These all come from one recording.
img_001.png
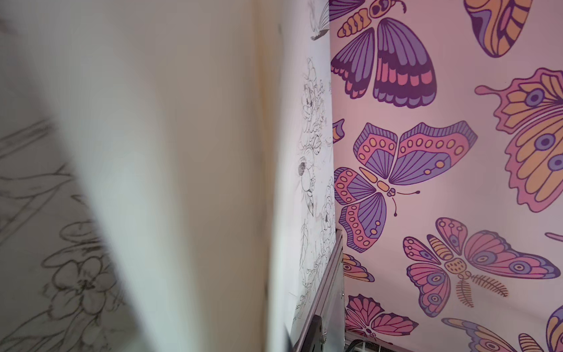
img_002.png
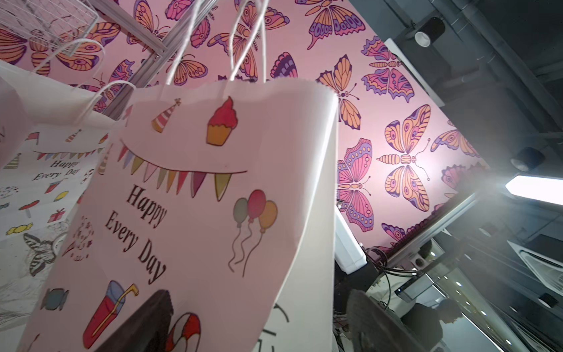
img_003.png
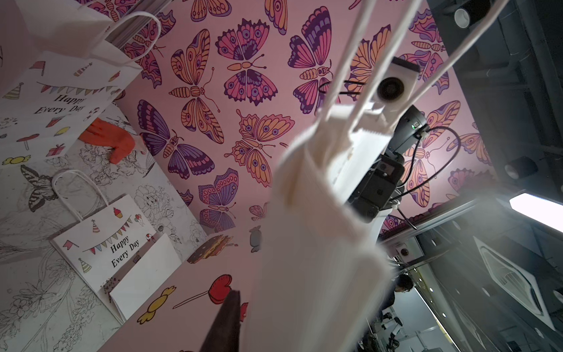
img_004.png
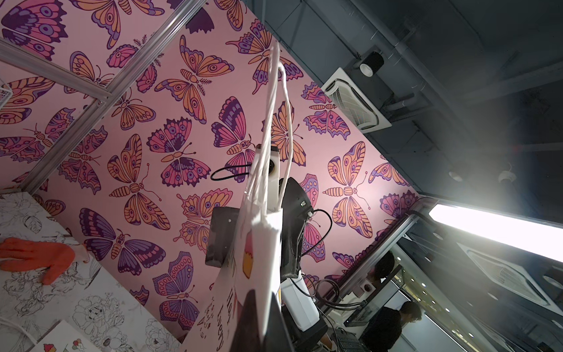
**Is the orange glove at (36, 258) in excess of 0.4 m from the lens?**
yes

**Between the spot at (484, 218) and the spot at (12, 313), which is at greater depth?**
the spot at (484, 218)

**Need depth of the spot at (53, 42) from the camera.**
0.47 m

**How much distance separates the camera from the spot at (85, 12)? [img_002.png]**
0.47 m

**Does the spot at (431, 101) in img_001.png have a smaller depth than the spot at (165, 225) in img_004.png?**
yes

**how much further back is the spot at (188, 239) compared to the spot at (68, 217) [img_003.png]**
0.28 m

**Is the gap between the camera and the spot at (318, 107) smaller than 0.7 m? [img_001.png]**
yes

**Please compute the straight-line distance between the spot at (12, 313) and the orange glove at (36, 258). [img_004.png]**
0.15 m

